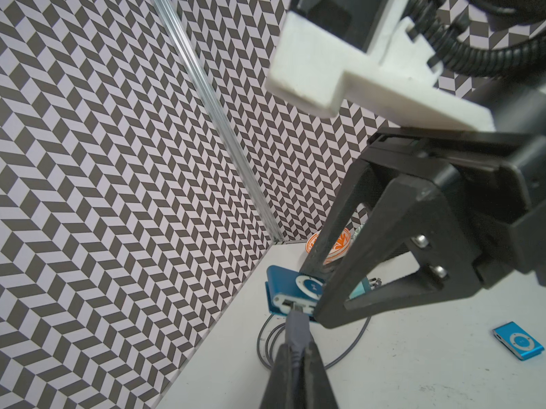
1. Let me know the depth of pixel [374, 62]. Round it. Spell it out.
eight centimetres
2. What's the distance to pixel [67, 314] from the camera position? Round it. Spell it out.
thirty-nine centimetres
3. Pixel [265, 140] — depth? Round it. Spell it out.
sixty-six centimetres
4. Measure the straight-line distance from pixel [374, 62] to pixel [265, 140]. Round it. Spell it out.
sixty centimetres
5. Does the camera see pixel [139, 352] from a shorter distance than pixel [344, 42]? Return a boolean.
false
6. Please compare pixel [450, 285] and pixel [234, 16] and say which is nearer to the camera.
pixel [450, 285]
